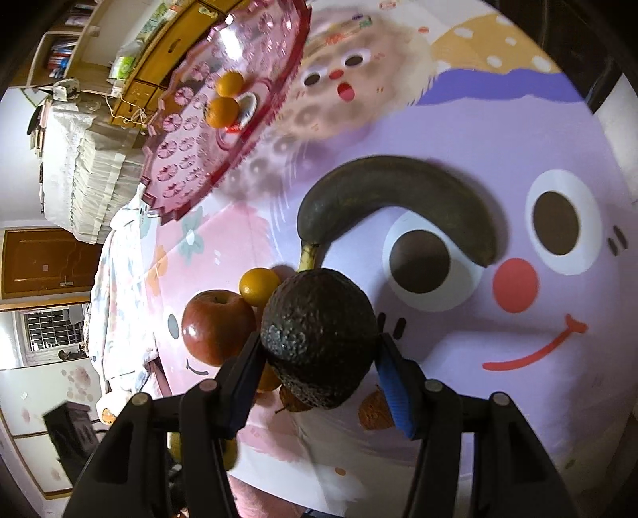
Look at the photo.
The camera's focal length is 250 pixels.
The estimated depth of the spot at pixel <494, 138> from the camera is 10.9 cm.
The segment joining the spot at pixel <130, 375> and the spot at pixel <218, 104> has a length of 121.2 cm.
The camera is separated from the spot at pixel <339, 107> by 16.4 cm.
